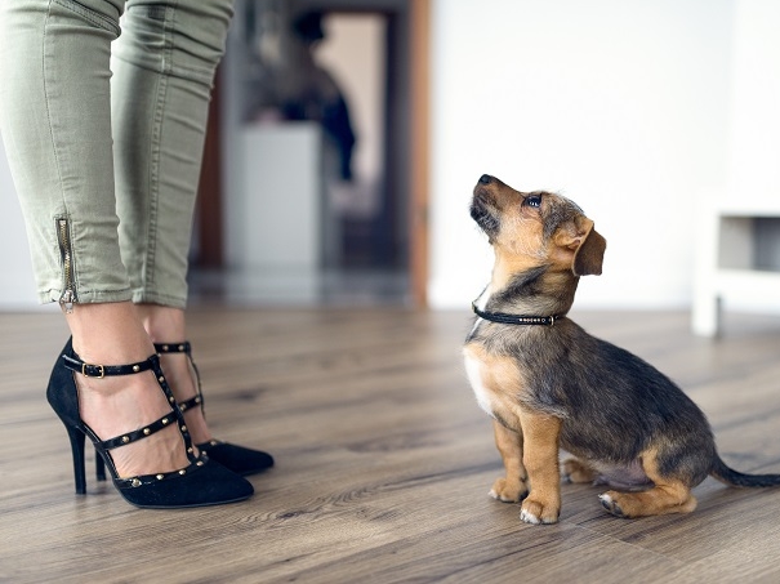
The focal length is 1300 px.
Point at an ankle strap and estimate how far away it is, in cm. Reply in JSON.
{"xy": [108, 369], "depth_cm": 122.2}
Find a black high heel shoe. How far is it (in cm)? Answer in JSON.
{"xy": [139, 487], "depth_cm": 123.0}
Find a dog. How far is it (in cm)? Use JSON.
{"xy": [574, 375], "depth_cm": 122.2}
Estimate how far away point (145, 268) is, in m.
1.329
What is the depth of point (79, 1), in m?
1.173
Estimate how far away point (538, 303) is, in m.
1.219
